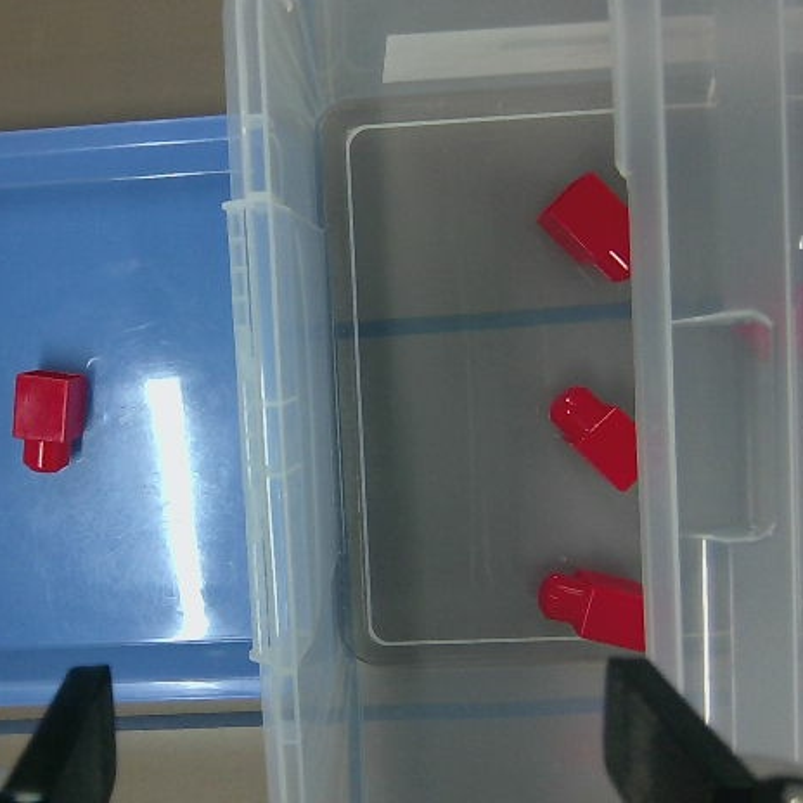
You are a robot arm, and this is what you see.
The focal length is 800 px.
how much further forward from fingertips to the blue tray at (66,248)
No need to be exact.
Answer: That'd be 0.33 m.
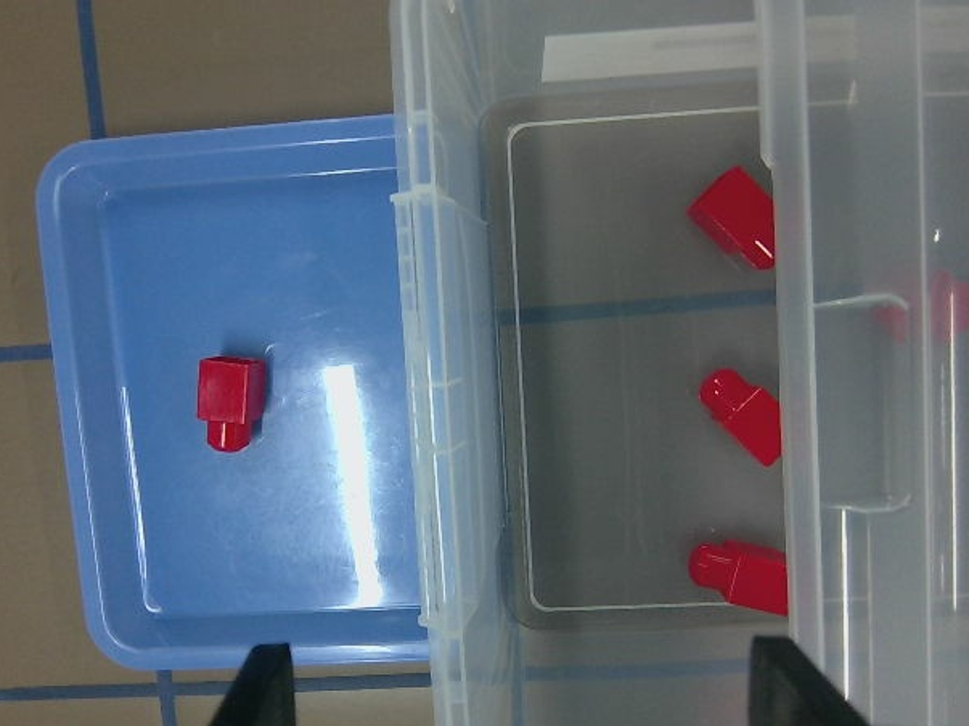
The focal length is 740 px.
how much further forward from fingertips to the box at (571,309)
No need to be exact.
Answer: That'd be 0.31 m.
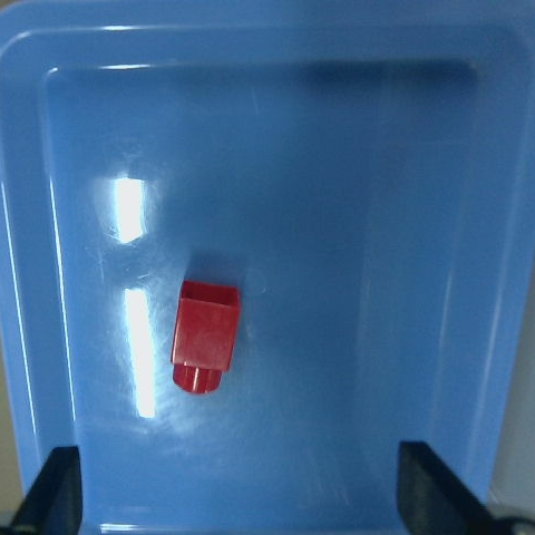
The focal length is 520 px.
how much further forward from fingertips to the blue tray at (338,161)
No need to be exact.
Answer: That'd be 0.11 m.
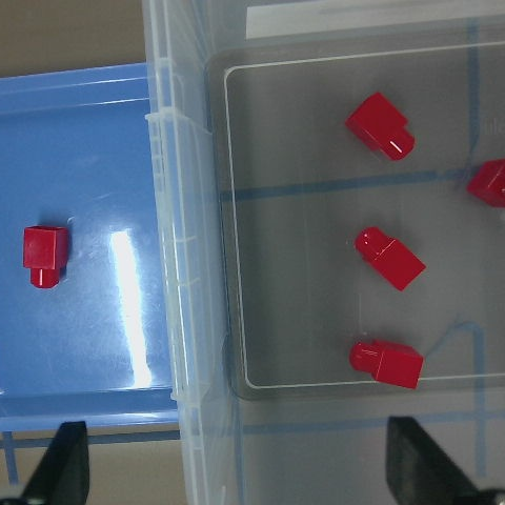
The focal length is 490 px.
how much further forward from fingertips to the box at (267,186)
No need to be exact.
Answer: That'd be 0.31 m.
